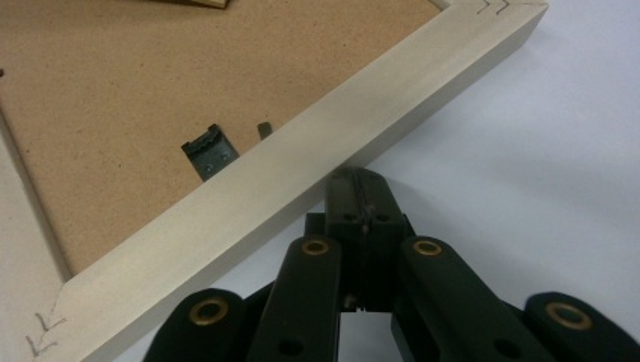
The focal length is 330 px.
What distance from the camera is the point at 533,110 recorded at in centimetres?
15.3

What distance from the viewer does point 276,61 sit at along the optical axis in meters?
0.17

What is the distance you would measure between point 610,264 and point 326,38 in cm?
15.8

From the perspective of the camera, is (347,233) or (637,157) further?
(637,157)

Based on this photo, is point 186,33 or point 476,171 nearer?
point 476,171

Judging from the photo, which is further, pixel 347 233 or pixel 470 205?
pixel 470 205

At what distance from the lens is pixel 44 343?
0.10m

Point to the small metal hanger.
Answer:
[210,150]

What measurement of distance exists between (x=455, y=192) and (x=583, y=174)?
55 mm

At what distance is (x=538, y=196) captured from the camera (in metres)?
0.14

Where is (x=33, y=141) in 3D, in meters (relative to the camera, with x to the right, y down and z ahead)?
(-0.151, -0.021, 0.172)

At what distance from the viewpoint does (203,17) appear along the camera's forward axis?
189 millimetres

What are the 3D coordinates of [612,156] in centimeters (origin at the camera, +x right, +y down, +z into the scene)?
(12.8, -1.1, 14.2)

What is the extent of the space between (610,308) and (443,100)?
0.336 ft

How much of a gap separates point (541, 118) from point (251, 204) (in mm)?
137

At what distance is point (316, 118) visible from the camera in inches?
5.03

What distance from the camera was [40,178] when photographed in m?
0.16

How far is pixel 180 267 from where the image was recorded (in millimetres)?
105
